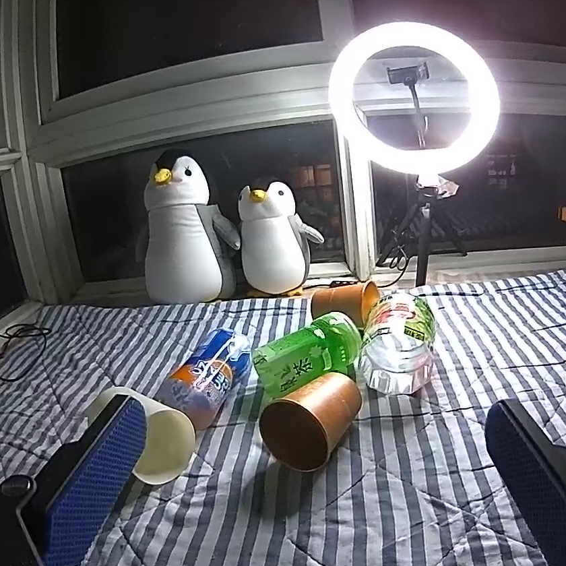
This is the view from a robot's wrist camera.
I need the width of the brown cup at [321, 422].
2.5 inches
Give me the depth of the brown cup at [321, 422].
13.0 inches
Which is the far one, the blue-and-white striped quilt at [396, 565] or the green bottle?
The green bottle
